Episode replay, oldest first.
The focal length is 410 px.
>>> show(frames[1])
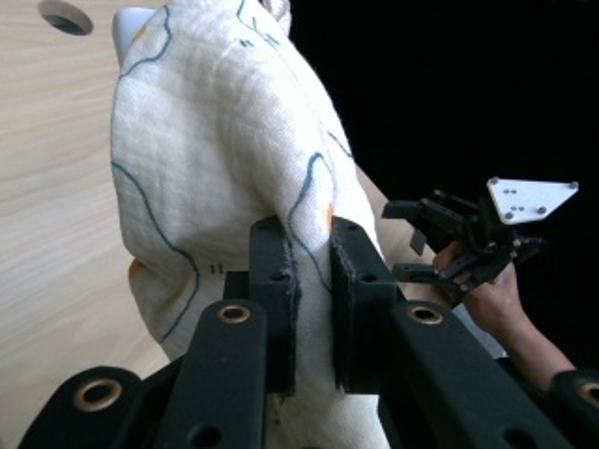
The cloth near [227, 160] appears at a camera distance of 10.2 cm.
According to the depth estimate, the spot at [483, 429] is 5.0 cm from the camera.
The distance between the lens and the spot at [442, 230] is 45.5 cm.
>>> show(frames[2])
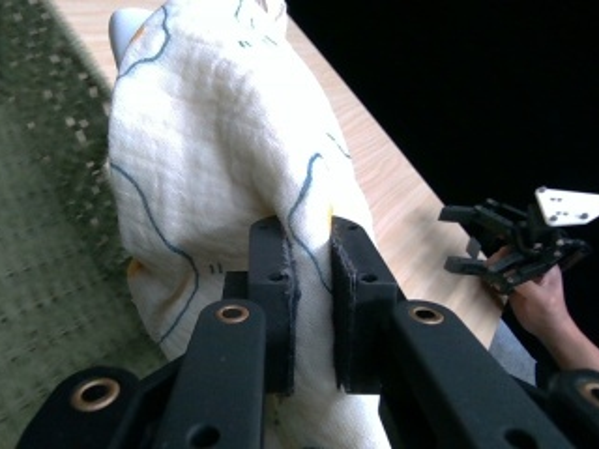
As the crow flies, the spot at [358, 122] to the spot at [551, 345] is 38.9 cm.
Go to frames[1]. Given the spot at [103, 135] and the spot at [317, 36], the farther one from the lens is the spot at [317, 36].
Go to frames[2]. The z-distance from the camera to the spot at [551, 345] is 51.2 cm.
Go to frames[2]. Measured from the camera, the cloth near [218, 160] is 10.5 cm away.
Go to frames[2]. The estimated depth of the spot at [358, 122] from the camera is 63.2 cm.
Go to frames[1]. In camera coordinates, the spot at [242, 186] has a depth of 10.3 cm.
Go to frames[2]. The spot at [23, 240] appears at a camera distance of 24.6 cm.
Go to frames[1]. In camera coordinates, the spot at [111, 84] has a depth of 37.0 cm.
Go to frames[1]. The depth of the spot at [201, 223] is 11.0 cm.
